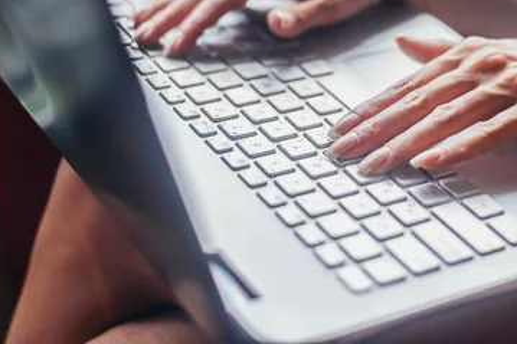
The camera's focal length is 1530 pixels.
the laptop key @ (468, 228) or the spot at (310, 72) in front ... the laptop key @ (468, 228)
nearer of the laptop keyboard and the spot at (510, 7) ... the laptop keyboard
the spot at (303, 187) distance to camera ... 0.81 m
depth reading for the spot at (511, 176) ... 0.84 m
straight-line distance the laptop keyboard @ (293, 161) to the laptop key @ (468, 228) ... 0.11 m
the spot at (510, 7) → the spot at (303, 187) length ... 0.34 m
